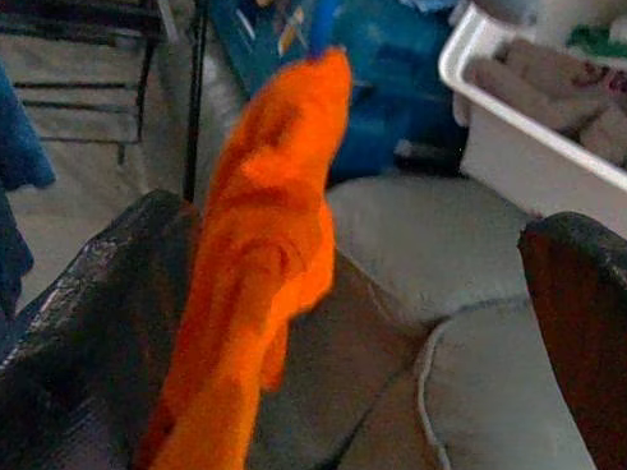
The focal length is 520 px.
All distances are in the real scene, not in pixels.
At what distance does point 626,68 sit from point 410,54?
0.243 m

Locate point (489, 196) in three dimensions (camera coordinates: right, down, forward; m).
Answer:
(0.210, -0.047, 0.606)

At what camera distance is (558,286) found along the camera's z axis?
0.088 m

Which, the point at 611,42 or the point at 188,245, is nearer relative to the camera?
the point at 188,245

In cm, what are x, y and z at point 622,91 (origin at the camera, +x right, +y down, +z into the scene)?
(32.8, -15.2, 53.1)

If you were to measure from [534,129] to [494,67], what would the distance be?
90 millimetres

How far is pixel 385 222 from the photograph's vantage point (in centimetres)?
53.2

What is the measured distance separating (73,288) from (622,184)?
50.6cm

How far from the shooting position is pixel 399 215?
1.764 feet

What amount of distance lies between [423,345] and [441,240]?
10.5 cm

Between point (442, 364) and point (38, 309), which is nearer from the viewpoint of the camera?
point (38, 309)

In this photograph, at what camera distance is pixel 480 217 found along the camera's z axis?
562 mm

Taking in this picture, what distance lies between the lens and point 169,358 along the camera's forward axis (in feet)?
0.292

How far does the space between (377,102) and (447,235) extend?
0.189 m

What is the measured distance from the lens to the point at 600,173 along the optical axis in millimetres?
473

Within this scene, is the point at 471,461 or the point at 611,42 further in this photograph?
the point at 611,42

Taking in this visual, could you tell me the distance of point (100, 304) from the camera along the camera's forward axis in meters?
0.065

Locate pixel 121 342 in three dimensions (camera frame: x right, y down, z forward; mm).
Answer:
(-25, 14, 68)

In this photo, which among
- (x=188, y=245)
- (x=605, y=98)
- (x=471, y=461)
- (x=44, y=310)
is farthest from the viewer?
(x=605, y=98)

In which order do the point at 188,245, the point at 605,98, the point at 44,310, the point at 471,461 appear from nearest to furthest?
the point at 44,310 < the point at 188,245 < the point at 471,461 < the point at 605,98

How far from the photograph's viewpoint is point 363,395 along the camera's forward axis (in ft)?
1.943

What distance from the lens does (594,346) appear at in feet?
0.257

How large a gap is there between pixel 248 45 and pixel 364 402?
50.1 centimetres
